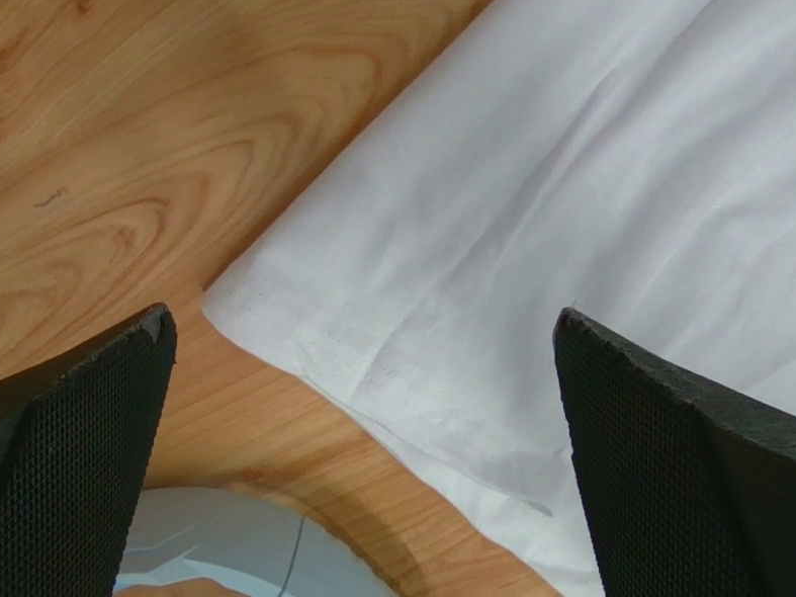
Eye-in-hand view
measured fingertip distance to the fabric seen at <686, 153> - 14.2cm
